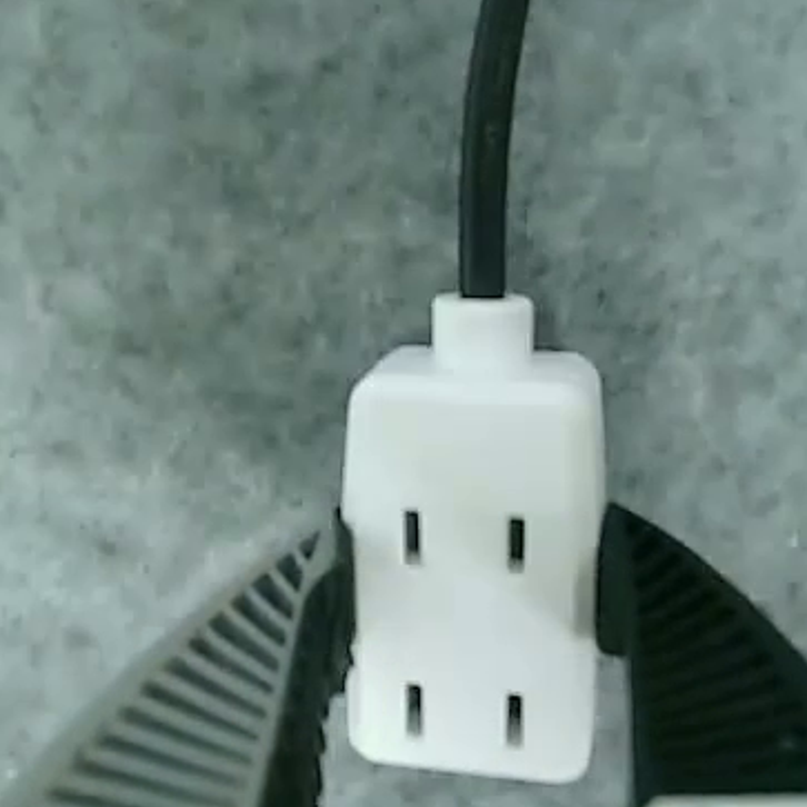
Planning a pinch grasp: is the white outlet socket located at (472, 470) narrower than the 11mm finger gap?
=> No.
